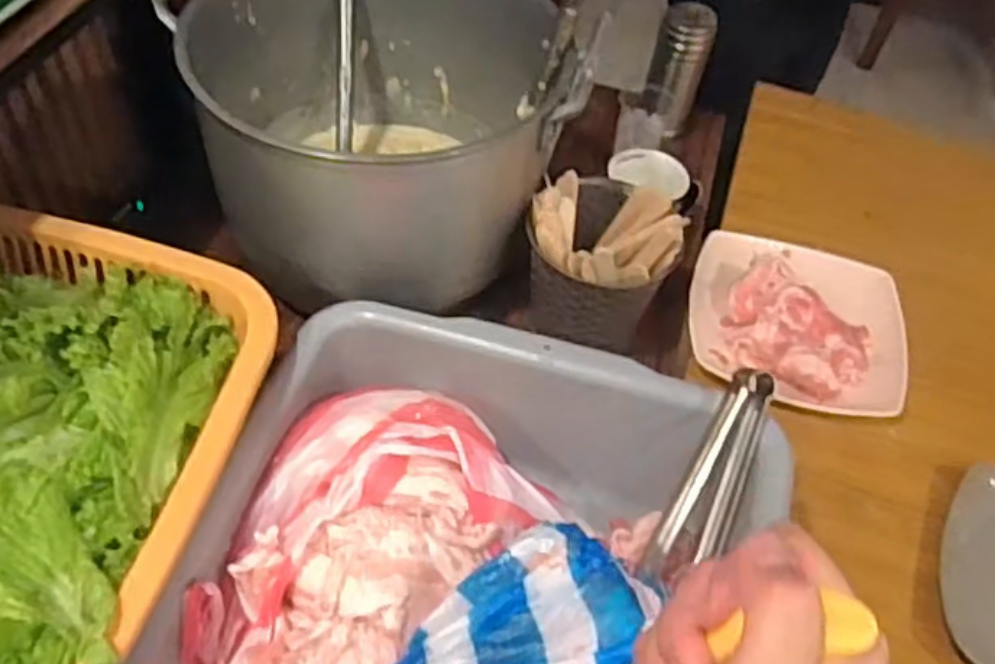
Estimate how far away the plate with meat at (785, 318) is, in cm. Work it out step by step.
Edges: (687, 326), (906, 326)
Actual span ≈ 21.8 cm
Span in the image = 906 - 687 = 219 px
Focal length ≈ 860 px
Depth = focal length * actual span / span in the image = 860 * 21.8 / 219 = 85.6 cm
